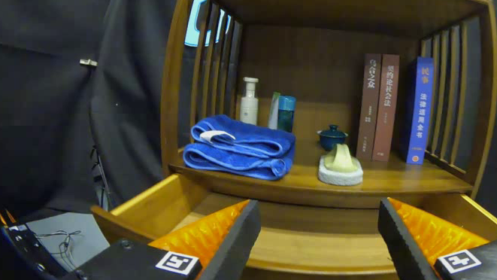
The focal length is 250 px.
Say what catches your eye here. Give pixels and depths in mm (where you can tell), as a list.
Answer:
- white pump bottle (249, 101): 570 mm
- brown wooden cabinet (330, 73): 611 mm
- small dark blue lidded pot (331, 136): 542 mm
- folded blue towel (240, 146): 407 mm
- blue upright book (419, 111): 414 mm
- light wooden drawer (315, 250)

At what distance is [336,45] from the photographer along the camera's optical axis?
588 millimetres

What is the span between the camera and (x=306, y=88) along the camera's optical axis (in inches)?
25.19

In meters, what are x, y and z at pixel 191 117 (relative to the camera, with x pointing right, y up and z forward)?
(-0.115, 0.048, 0.485)

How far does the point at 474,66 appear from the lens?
2.094 ft

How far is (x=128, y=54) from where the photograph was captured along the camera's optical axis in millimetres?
1071

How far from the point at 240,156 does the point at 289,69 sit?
0.372 metres

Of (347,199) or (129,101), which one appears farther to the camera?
(129,101)

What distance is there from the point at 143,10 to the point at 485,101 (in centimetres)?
137.0

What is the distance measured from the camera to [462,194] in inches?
11.20

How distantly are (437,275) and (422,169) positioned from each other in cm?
44.3

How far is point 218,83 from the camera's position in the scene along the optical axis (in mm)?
587

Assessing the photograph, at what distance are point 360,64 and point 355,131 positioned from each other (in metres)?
0.214

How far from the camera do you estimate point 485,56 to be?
238mm

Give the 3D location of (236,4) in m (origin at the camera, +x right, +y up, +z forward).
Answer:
(-0.044, 0.328, 0.463)

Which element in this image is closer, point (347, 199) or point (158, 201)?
point (158, 201)

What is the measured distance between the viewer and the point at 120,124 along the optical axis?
1.199 metres

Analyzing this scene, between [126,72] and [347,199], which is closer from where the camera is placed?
[347,199]
